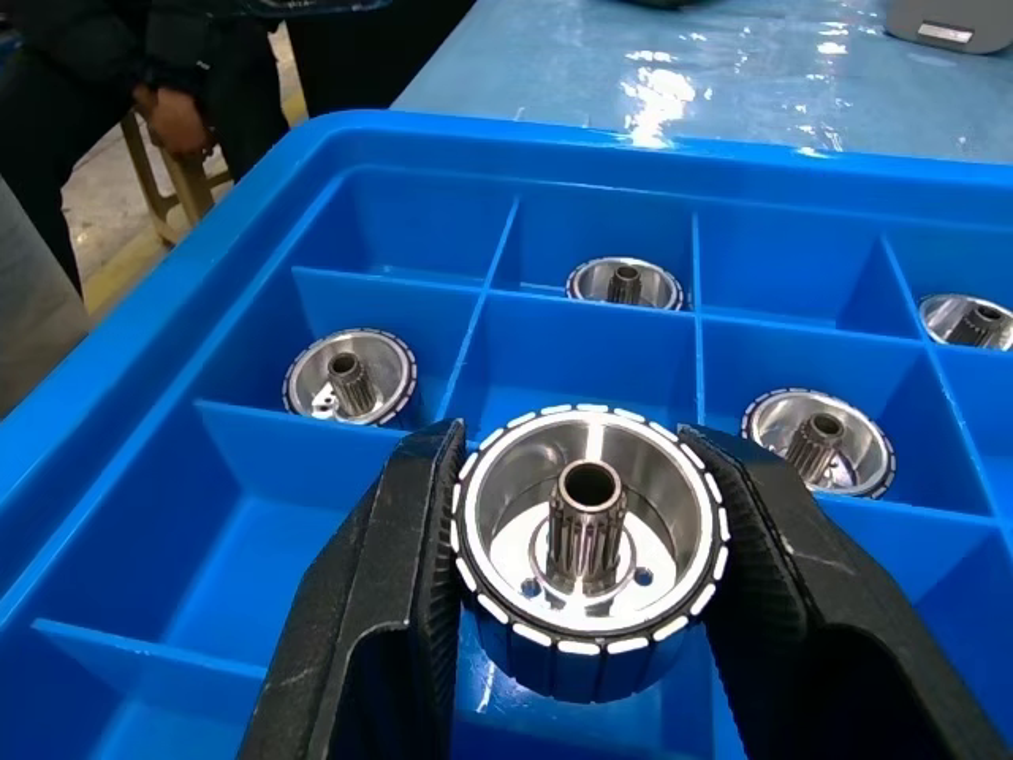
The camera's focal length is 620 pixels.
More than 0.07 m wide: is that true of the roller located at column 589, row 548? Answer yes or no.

No

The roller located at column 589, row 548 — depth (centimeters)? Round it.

7

